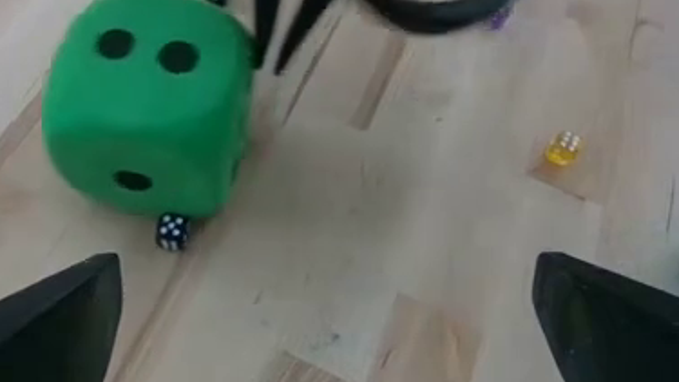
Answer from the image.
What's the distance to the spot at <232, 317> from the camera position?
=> 26.6 centimeters.
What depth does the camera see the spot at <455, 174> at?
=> 32.2 centimeters.
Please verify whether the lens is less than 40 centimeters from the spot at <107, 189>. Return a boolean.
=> True
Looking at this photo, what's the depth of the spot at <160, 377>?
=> 24.8 centimeters.
